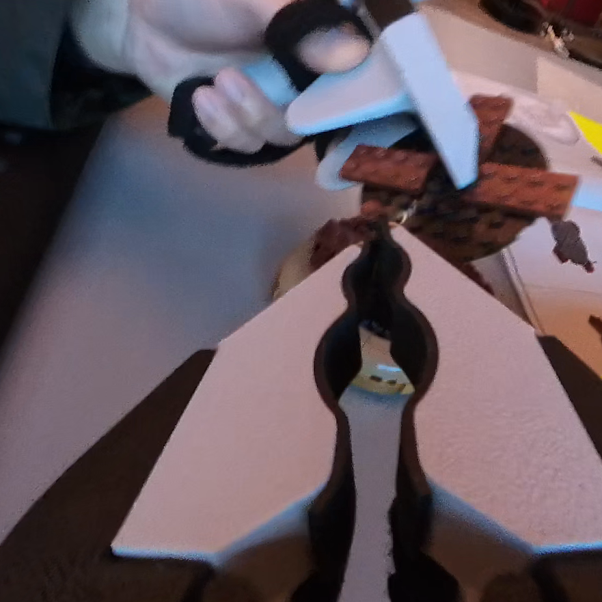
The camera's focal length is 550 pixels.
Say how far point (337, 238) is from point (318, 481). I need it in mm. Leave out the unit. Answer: 205
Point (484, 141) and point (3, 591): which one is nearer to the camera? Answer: point (3, 591)
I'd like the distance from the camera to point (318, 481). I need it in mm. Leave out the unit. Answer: 73
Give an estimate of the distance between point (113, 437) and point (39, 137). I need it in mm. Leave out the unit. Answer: 239
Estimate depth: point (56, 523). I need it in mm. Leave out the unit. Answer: 73
